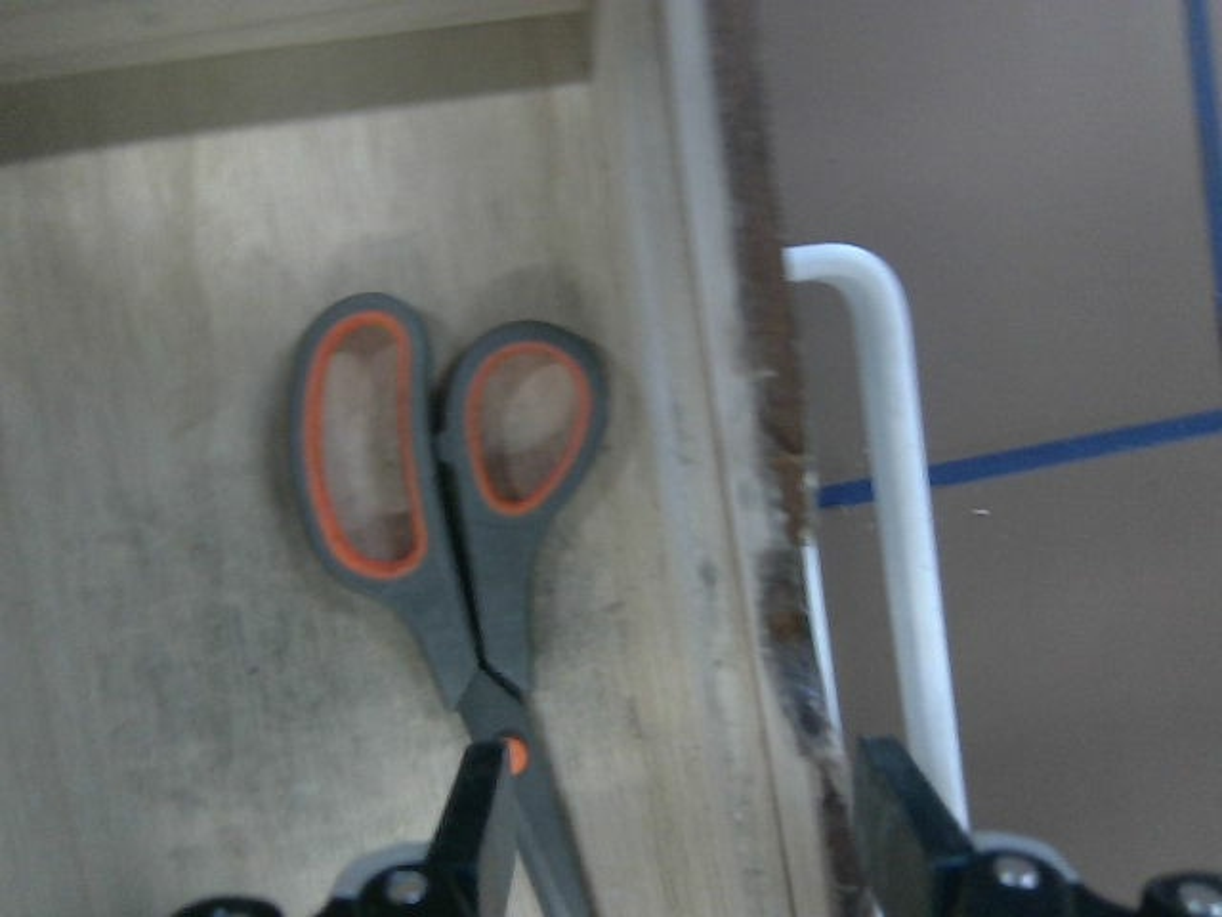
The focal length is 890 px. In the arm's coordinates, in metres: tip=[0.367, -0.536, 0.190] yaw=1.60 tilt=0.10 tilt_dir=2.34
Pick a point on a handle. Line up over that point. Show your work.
Handle: pixel (409, 572)
Going straight down, the gripper lands at: (641, 668)
Gap right in the picture ≈ -0.057 m
Gap up in the picture ≈ 0.030 m
Picture right, in the arm's axes = (cos(yaw), sin(yaw)) = (cos(1.60), sin(1.60)) = (-0.029, 1.000)
Picture up, in the arm's axes = (-sin(yaw), cos(yaw)) = (-1.000, -0.029)
Move = gap right × picture right + gap up × picture up = -0.057 × (-0.029, 1.000) + 0.030 × (-1.000, -0.029) = (-0.028, -0.058) m
Goal = tip + move = (0.367, -0.536) + (-0.028, -0.058) = (0.339, -0.594) m
Length of the move = √((-0.028)² + (-0.058)²) = 0.064 m
Lined up to begin with (within 0.02 m)? 0.064 ≥ 0.02, so no
